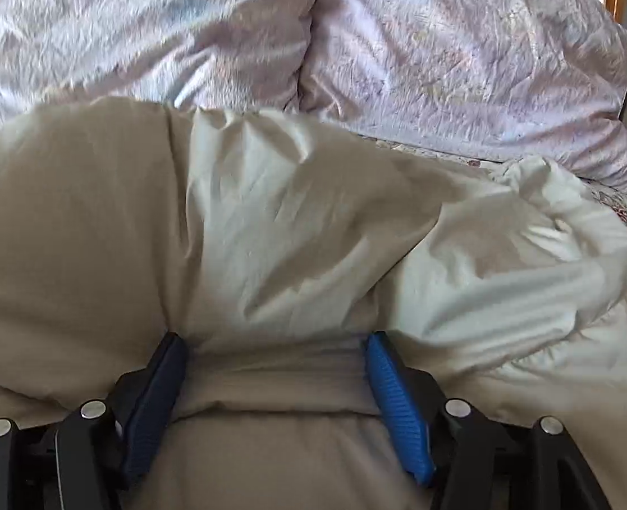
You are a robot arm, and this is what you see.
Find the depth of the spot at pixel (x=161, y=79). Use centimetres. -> 33 cm
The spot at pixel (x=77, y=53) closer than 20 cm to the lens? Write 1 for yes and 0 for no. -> 0
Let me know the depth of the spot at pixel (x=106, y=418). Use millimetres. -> 63 mm
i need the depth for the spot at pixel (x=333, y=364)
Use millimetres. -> 115 mm
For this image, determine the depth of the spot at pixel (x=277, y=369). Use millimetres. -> 110 mm
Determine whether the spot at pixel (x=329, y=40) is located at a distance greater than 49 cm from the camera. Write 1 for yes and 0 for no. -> 0
